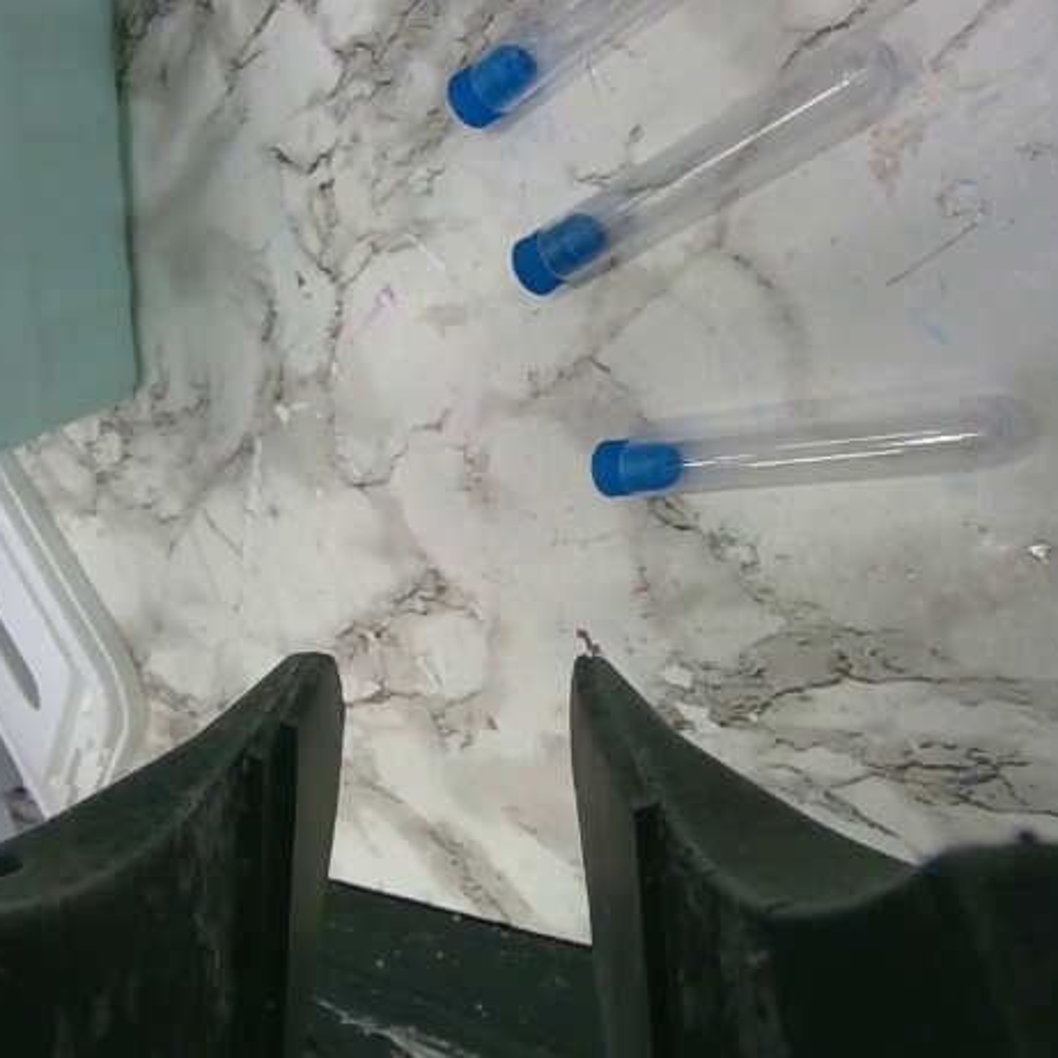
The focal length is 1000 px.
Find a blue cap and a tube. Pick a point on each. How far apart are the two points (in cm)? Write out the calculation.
Blue cap: pixel (634, 467), depth ≈ 20.9 cm
Tube: pixel (829, 97), depth ≈ 16.4 cm
Difference in the image plane ≈ 6.3 cm
Depth difference = 20.9 - 16.4 = 4.5 cm
Straight-line distance = √(difference in the image plane² + depth difference²) = √(6.3² + 4.5²) = 7.7 cm
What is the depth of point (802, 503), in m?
0.20
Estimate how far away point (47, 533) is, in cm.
49.3
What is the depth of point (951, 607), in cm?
18.1
